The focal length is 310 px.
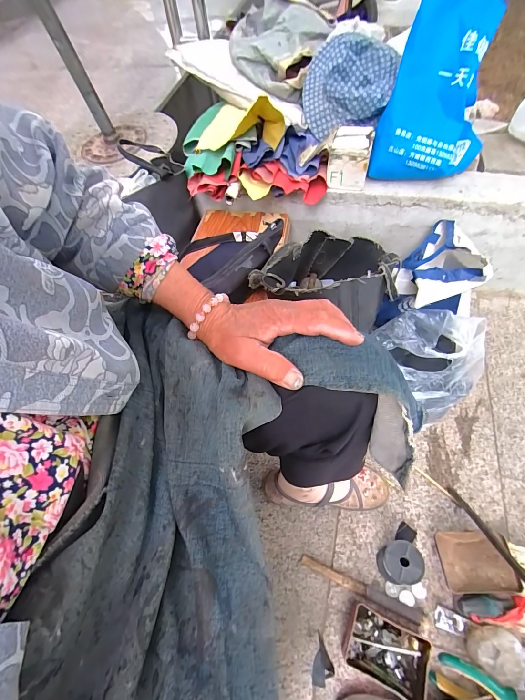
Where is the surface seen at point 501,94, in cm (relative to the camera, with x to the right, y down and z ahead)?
(86.6, -92.6, 112.7)

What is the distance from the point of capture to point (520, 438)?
0.658 metres

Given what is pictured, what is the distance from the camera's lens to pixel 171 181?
966 mm

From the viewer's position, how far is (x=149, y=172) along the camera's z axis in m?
1.014

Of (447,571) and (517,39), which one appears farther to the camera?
(517,39)

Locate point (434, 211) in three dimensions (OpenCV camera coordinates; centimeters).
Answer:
(42.4, -34.2, 76.7)

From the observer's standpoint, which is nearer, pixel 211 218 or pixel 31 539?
pixel 31 539

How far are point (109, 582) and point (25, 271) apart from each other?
218mm

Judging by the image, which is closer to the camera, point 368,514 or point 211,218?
point 368,514

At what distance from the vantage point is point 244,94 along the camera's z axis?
44.11 inches

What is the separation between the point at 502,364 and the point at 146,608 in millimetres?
886

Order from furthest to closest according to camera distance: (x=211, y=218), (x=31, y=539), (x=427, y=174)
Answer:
(x=211, y=218) → (x=427, y=174) → (x=31, y=539)

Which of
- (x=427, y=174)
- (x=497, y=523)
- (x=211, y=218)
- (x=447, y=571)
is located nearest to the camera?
(x=447, y=571)

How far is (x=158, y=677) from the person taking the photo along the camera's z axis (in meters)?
0.200

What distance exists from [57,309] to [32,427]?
0.081 metres

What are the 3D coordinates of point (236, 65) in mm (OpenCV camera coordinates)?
(-88, -969, 1064)

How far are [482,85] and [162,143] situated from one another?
1.209 m

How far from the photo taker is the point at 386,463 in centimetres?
33.7

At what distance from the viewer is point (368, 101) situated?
0.778 meters

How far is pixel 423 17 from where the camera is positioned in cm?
59.8

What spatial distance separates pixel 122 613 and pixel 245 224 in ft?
3.001

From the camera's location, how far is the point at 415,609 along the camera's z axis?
1.694 feet

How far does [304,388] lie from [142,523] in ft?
0.550
